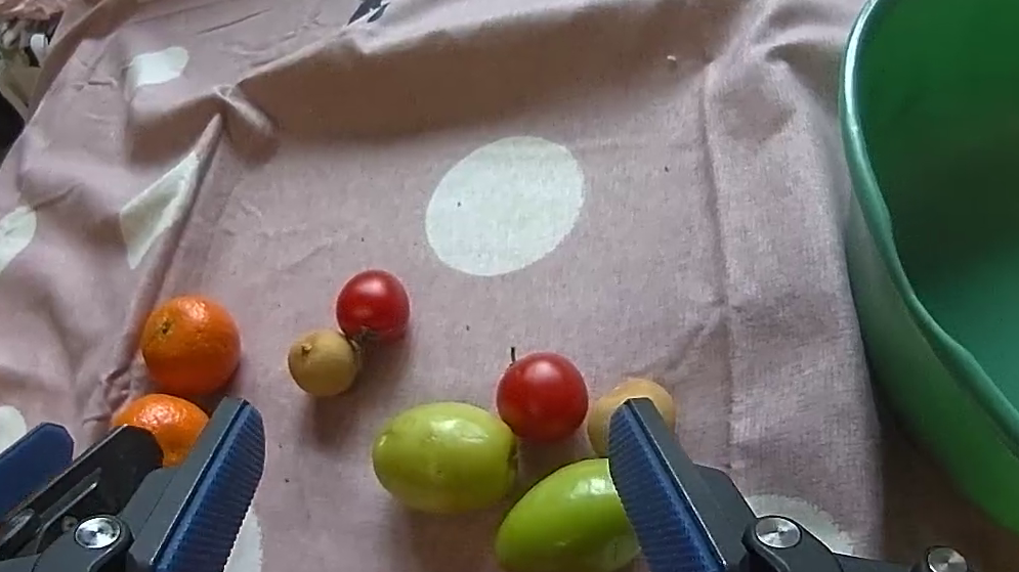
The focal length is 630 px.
[request] How wide does the red tomato measure?
[reply] 0.027 m
[request] Find the distance between the red tomato and the camera.
[reply] 0.185 m
